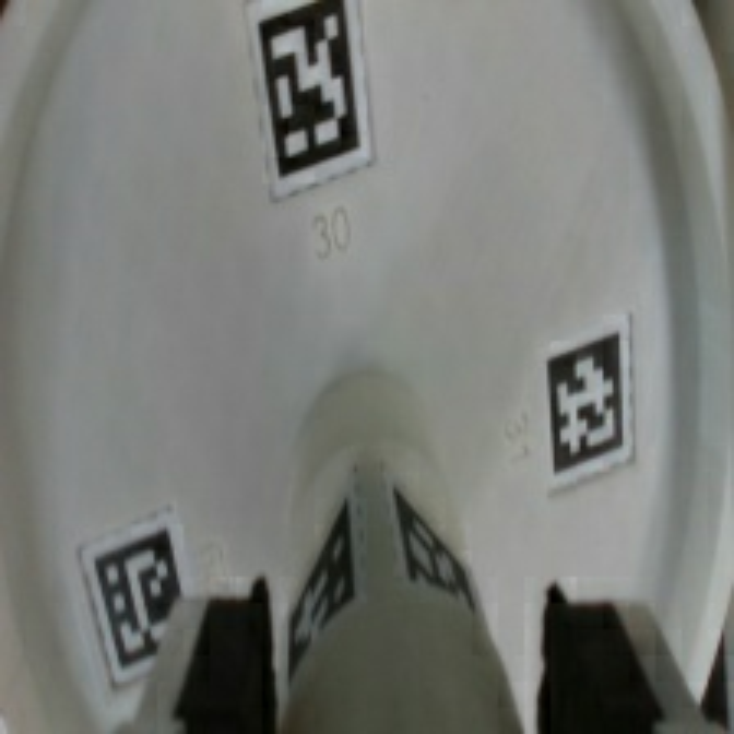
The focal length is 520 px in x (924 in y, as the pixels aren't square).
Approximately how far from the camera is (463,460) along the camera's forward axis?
0.14 metres

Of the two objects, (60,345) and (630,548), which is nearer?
(60,345)

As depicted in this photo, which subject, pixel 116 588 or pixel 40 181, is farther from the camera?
pixel 116 588

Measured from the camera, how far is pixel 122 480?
134 millimetres

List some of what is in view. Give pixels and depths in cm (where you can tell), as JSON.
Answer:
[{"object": "leg", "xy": [401, 542]}, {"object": "disc", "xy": [198, 296], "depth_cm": 12.8}]

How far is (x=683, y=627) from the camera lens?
5.92 inches

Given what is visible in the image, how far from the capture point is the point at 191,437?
134mm

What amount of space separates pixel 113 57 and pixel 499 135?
0.297ft

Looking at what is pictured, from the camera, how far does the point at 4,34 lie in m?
0.10

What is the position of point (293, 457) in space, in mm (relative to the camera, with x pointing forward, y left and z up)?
(137, 21, -14)

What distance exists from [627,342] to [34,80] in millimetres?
147

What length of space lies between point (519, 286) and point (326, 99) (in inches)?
2.22

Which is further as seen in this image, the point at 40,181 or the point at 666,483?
the point at 666,483

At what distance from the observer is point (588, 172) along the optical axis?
0.13 metres

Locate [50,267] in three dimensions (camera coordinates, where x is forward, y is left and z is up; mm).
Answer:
(123, 76, 12)

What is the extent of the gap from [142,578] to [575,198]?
12.7 cm

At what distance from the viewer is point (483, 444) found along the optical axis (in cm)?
14.3

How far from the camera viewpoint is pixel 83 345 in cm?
12.7
